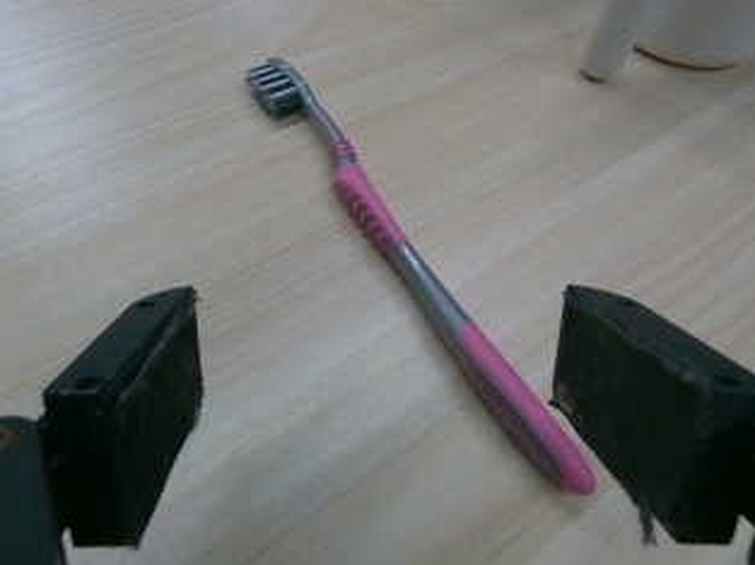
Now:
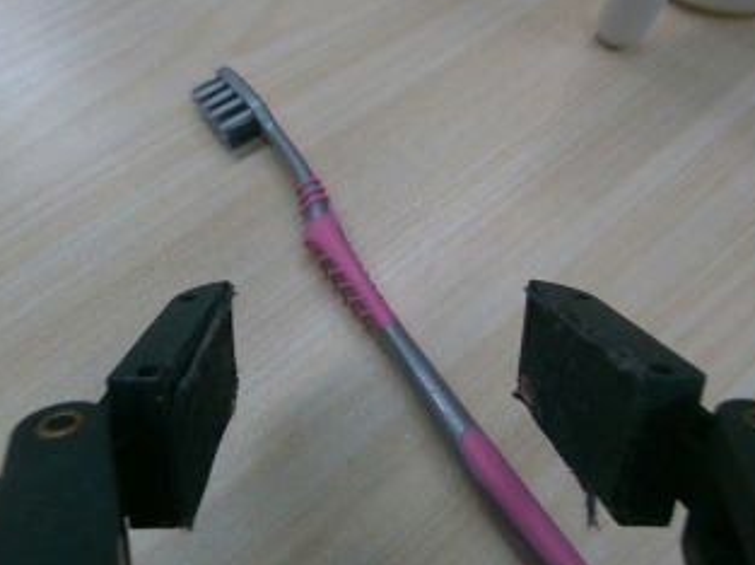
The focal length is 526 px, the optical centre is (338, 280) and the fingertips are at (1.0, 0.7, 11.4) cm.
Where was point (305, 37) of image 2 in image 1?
[342, 49]
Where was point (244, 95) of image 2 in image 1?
[292, 76]
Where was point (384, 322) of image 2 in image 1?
[399, 242]
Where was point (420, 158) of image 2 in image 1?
[433, 140]
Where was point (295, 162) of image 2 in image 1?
[329, 128]
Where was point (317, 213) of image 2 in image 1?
[345, 163]
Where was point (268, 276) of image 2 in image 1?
[299, 212]
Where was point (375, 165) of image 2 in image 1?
[395, 141]
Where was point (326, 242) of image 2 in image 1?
[353, 181]
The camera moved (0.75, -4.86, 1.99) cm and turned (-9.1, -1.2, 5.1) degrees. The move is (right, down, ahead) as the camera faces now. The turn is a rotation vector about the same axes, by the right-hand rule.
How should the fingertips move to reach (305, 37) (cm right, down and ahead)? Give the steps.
Match in image 1: (342, 49)
Lens distortion: small
With the camera's turn undone = (342, 49) rotated by (9.1, 1.2, -5.1) degrees = (328, -59)
Parallax in y = -59 - 37 = -96 px
Pixels from centre = -59 - 280 = -339 px
Depth = (focal length * move down - pixels from centre * move ahead) / parallax = (526 * (-4.86) - (-339) * 1.99) / (-96) = (-2556.36 - (-674.61)) / (-96) = -1881.75 / (-96) = 19.6 cm
Right of the camera = (x - centre x) * depth / focal length = (305 - 338) * 19.6 / 526 = -1.2 cm
Down from the camera = (y - centre y) * depth / focal length = (37 - 280) * 19.6 / 526 = -9.1 cm
Offset = (right, down, depth) - fingertips = (-1.2, -9.1, 19.6) - (1.0, 0.7, 11.4) = (-2.2, -9.8, 8.2) cm
Would the fingertips close on that exact spot? no
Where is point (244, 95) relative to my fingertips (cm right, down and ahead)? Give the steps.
Match in image 1: (292, 76)
Lens distortion: small
With the camera's turn undone = (292, 76) rotated by (9.1, 1.2, -5.1) degrees = (277, -22)
Parallax in y = -22 - 95 = -117 px
Pixels from centre = -22 - 280 = -302 px
Depth = (focal length * move down - pixels from centre * move ahead) / parallax = (526 * (-4.86) - (-302) * 1.99) / (-117) = (-2556.36 - (-600.98)) / (-117) = -1955.38 / (-117) = 16.7 cm
Right of the camera = (x - centre x) * depth / focal length = (244 - 338) * 16.7 / 526 = -3.0 cm
Down from the camera = (y - centre y) * depth / focal length = (95 - 280) * 16.7 / 526 = -5.9 cm
Offset = (right, down, depth) - fingertips = (-3.0, -5.9, 16.7) - (1.0, 0.7, 11.4) = (-4.0, -6.6, 5.3) cm
Would the fingertips close on that exact spot? no
